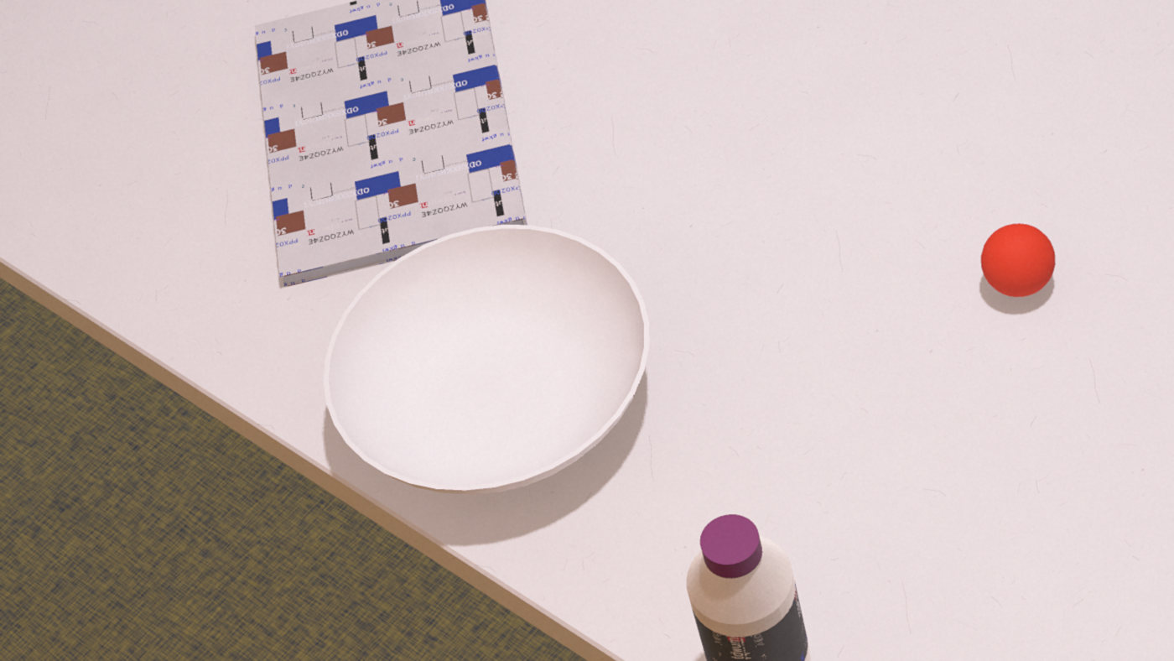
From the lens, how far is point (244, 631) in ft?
7.564

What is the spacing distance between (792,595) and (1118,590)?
185mm

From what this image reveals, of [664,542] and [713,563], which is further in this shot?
[664,542]

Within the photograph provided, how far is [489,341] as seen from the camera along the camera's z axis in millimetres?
1527

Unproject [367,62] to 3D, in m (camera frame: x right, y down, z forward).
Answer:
(-0.146, -0.178, 1.686)

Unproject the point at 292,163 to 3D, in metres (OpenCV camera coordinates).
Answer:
(-0.190, -0.108, 1.640)

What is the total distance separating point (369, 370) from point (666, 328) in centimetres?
17.8

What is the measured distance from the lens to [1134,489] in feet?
4.546

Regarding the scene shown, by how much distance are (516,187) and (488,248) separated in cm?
7.4

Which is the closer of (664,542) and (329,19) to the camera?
(664,542)

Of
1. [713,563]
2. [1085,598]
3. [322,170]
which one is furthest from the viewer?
[322,170]

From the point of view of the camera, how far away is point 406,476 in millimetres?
1445

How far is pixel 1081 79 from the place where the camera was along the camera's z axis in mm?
1577

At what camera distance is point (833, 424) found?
1449mm

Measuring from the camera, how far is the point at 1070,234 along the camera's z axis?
1.503 meters

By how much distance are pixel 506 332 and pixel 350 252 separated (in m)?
0.124

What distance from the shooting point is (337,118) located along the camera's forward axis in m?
1.658
